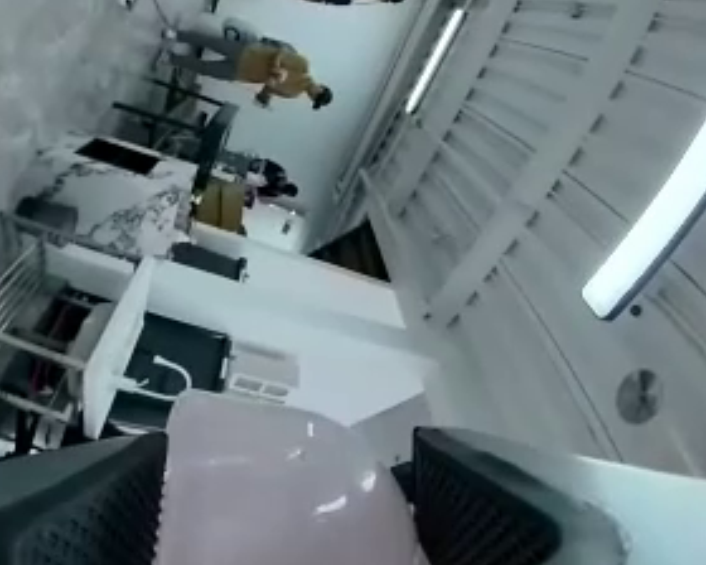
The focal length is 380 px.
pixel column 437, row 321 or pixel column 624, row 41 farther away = Pixel column 437, row 321.
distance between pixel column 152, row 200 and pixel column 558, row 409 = 2.4 meters.
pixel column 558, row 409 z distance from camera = 2.0 meters.
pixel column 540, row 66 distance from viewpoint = 2.7 meters.
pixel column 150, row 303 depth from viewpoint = 2.0 meters.
